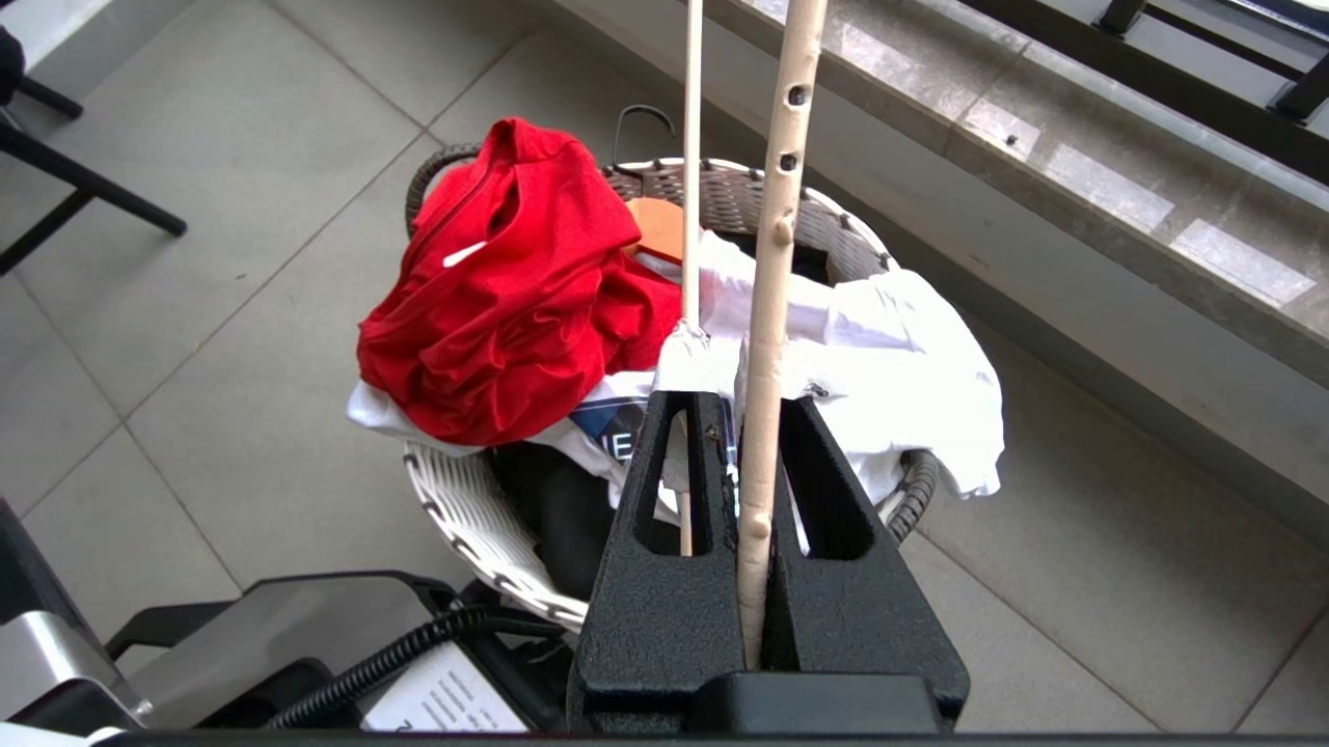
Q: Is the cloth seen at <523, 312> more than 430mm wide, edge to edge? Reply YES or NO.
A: NO
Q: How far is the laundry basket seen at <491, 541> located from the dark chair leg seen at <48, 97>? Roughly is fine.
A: 1284mm
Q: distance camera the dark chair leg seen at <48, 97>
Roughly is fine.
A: 1141mm
